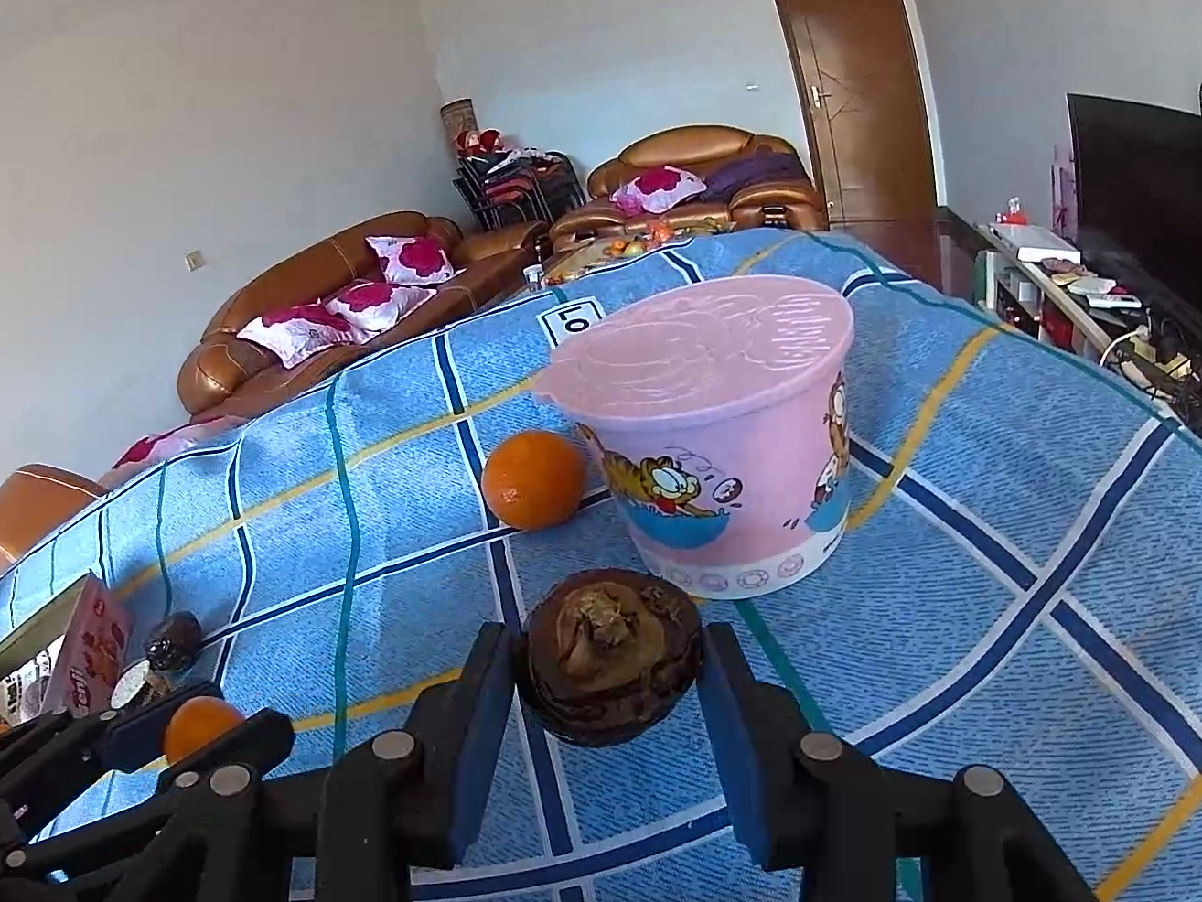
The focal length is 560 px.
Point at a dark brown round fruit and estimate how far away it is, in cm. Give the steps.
Location: (612, 652)
Edge pixels: (528, 635), (690, 682)
Apparent span = sqrt((690 - 528)^2 + (682 - 635)^2) = 169 px
Real span ≈ 3.4 cm
Depth = focal length * real span / apparent span = 560 * 3.4 / 169 = 11.3 cm
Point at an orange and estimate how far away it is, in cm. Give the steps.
Location: (536, 470)
Edge pixels: (481, 480), (584, 480)
Apparent span = 584 - 481 = 103 px
Real span ≈ 4.7 cm
Depth = focal length * real span / apparent span = 560 * 4.7 / 103 = 25.6 cm
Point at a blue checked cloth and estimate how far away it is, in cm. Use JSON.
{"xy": [1054, 595], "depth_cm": 11.8}
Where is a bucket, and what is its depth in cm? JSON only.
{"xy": [703, 396], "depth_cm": 14.2}
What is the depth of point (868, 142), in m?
2.955
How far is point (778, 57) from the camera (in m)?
2.760
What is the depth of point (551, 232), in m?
3.048
